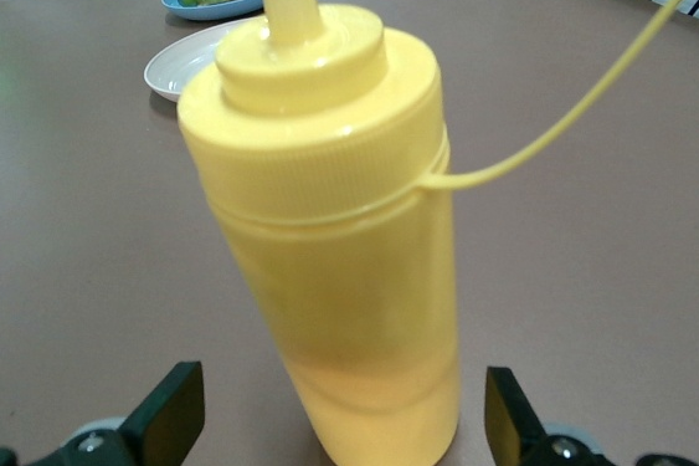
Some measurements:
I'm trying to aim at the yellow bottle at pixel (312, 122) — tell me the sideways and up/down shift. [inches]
0.1 in to the left / 3.3 in up.
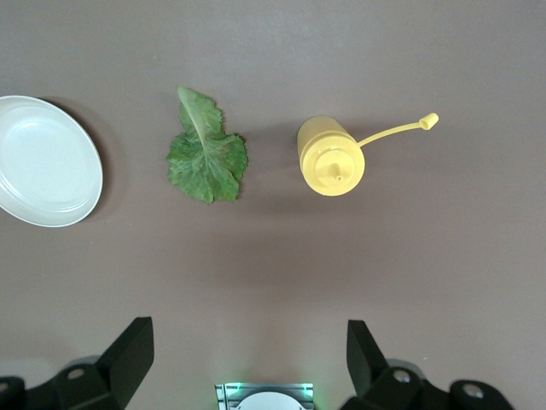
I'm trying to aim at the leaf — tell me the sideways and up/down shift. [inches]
3.3 in to the left / 3.5 in up.
